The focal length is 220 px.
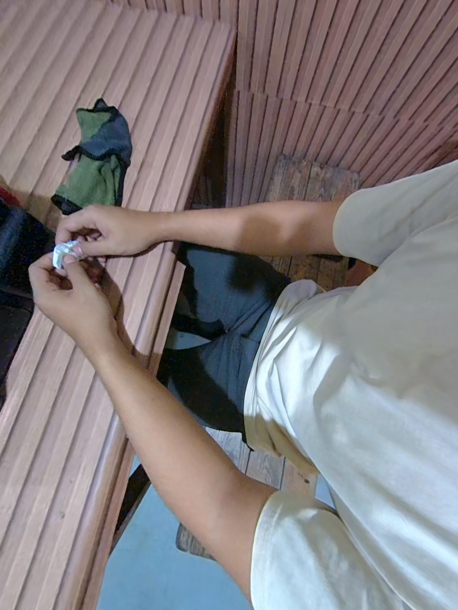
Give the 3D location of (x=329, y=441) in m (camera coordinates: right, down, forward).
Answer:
(0.102, 0.138, 0.220)

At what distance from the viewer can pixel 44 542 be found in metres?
0.27

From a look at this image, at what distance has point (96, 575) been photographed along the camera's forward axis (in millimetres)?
291

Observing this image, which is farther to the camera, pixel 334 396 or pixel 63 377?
pixel 63 377

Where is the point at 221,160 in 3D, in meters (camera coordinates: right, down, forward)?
(-0.029, -0.560, 0.841)

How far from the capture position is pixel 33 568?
0.25 meters

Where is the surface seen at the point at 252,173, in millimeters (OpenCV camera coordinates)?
(92, -522, 861)

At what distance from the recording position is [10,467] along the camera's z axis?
0.29 meters

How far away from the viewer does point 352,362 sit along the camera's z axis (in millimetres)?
234

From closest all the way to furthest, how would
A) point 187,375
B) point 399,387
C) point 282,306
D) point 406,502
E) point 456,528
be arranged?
point 456,528
point 406,502
point 399,387
point 282,306
point 187,375

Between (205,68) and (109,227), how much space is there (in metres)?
0.46

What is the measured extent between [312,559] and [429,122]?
97.5 centimetres

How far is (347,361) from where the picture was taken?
24.3cm

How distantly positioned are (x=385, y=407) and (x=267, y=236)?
10.35 inches

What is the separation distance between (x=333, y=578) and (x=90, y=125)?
657 mm

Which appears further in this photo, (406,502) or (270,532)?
(270,532)

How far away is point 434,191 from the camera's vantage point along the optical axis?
0.715 feet

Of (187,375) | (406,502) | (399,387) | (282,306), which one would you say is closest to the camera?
(406,502)

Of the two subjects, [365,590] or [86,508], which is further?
[86,508]

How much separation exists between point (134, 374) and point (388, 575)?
0.923 ft

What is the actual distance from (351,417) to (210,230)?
293mm

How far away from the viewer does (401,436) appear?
0.540 feet

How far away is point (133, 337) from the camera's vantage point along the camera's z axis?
0.33 metres
